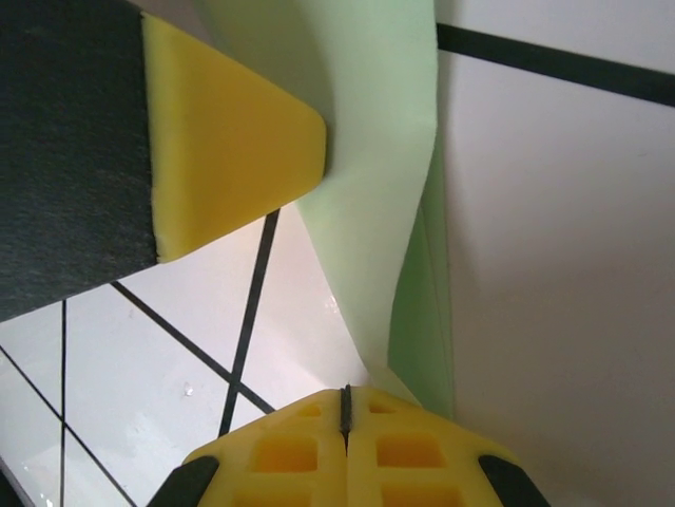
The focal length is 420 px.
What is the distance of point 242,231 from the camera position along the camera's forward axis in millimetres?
110

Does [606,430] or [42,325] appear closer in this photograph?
[606,430]

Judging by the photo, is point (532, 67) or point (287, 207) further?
point (287, 207)

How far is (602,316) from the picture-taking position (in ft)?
0.223

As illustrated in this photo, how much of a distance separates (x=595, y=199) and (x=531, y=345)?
0.091 ft

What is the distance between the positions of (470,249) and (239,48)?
0.070 meters

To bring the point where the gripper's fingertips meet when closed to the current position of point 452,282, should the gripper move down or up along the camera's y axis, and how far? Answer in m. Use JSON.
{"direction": "up", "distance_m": 0.030}

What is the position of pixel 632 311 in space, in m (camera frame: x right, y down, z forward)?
(0.047, 0.008, 0.066)

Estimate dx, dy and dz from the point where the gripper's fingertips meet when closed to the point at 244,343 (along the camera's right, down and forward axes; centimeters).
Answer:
(-2.8, -1.0, 2.5)

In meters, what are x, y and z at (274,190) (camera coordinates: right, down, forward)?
(-0.011, -0.012, 0.075)

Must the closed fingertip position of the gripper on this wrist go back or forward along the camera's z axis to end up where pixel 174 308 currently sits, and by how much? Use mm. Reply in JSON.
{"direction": "forward", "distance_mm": 40}

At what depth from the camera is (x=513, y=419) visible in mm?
80

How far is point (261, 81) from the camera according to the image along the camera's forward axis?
0.068m

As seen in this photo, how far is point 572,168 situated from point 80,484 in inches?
10.10

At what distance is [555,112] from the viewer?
66mm

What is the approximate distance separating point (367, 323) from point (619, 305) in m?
0.047

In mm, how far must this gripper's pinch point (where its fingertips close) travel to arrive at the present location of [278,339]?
28

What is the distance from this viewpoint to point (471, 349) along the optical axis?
0.081 m

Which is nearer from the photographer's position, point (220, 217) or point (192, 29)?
point (220, 217)

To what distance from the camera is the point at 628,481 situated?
71 mm

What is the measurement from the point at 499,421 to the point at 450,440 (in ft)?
0.064

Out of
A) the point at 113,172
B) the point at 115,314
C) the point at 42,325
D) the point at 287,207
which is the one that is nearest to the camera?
the point at 113,172

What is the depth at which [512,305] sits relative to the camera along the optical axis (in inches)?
2.98

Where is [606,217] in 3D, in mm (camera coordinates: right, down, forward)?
(42, -6, 65)

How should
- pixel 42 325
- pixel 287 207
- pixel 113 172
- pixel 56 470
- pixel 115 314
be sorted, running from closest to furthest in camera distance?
pixel 113 172 < pixel 287 207 < pixel 115 314 < pixel 42 325 < pixel 56 470

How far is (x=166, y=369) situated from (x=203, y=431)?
0.025 m

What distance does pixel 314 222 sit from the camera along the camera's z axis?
9.5 cm
